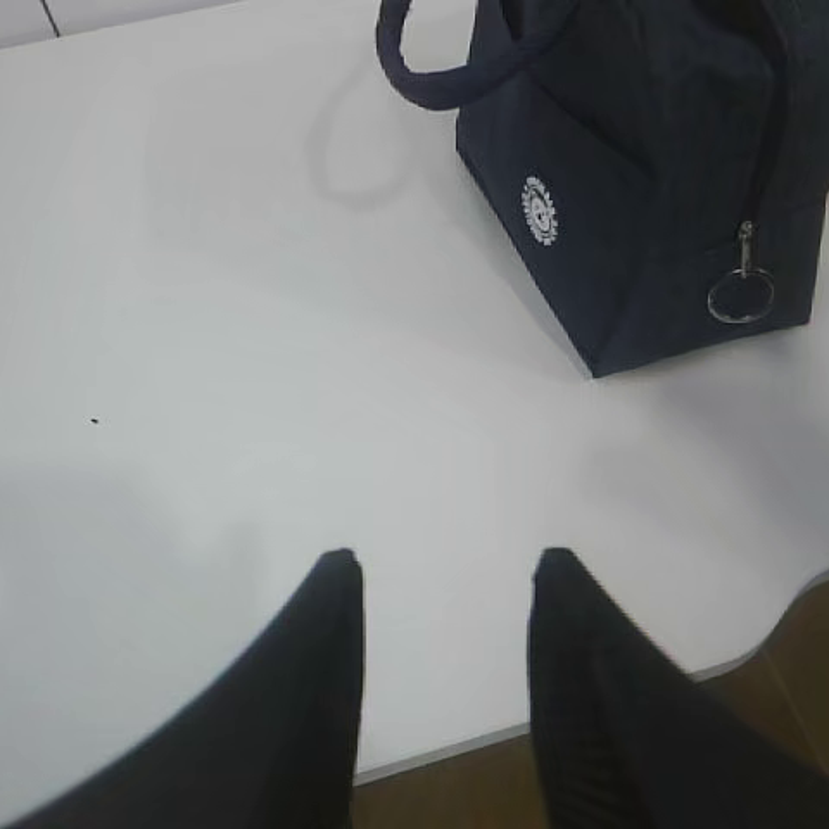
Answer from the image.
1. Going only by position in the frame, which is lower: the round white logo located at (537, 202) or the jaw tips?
The jaw tips
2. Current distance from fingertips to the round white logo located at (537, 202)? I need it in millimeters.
Approximately 338 millimeters
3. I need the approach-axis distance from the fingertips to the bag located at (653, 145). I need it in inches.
Approximately 9.7 inches
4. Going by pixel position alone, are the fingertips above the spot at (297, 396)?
No
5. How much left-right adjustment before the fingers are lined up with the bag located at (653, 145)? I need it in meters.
0.085 meters right
